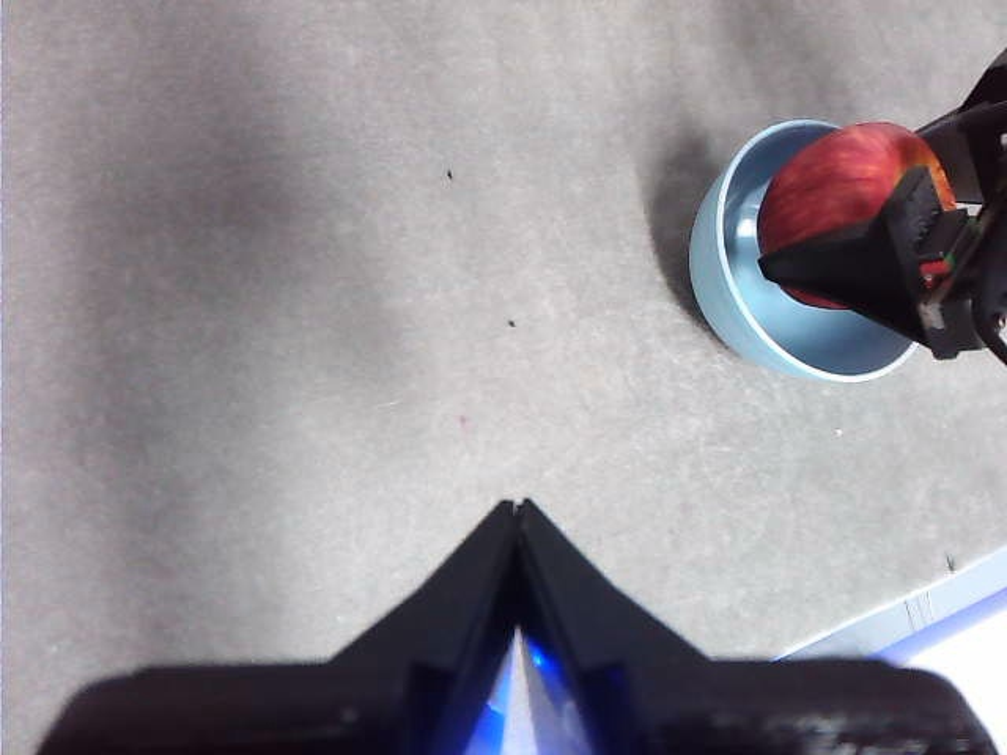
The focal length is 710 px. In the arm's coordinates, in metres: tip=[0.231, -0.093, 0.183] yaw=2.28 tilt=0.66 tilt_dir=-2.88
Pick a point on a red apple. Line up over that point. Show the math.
Red apple: at (837, 181)
Where the gripper would land: (379, 547)
Offset right in the picture ≈ 0.160 m
Offset up in the picture ≈ 0.139 m
Picture right, in the arm's axes = (cos(yaw), sin(yaw)) = (cos(2.28), sin(2.28)) = (-0.651, 0.759)
Picture up, in the arm's axes = (-sin(yaw), cos(yaw)) = (-0.759, -0.651)
Move = offset right × picture right + offset up × picture up = 0.160 × (-0.651, 0.759) + 0.139 × (-0.759, -0.651) = (-0.210, 0.031) m
Target = tip + move = (0.231, -0.093) + (-0.210, 0.031) = (0.021, -0.062) m
Distance to move = √((-0.210)² + 0.031²) = 0.212 m
Already lined up (within 0.02 m)? 0.212 ≥ 0.02, so no
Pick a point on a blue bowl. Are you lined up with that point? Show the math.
Blue bowl: at (837, 342)
Where the gripper would land: (379, 547)
Offset right in the picture ≈ 0.210 m
Offset up in the picture ≈ 0.094 m
Picture right, in the arm's axes = (cos(yaw), sin(yaw)) = (cos(2.28), sin(2.28)) = (-0.651, 0.759)
Picture up, in the arm's axes = (-sin(yaw), cos(yaw)) = (-0.759, -0.651)
Move = offset right × picture right + offset up × picture up = 0.210 × (-0.651, 0.759) + 0.094 × (-0.759, -0.651) = (-0.208, 0.098) m
Target = tip + move = (0.231, -0.093) + (-0.208, 0.098) = (0.023, 0.005) m
Distance to move = √((-0.208)² + 0.098²) = 0.230 m
Lined up (within 0.02 m)? 0.230 ≥ 0.02, so no
